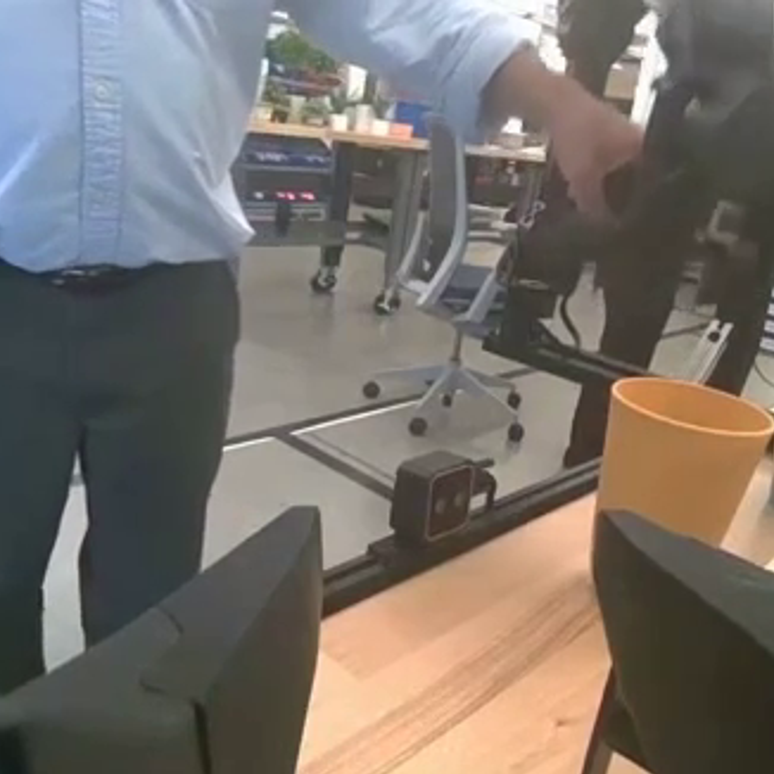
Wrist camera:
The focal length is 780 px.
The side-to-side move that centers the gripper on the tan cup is 14.3 centimeters to the right.
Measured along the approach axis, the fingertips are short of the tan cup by 26.2 centimeters.
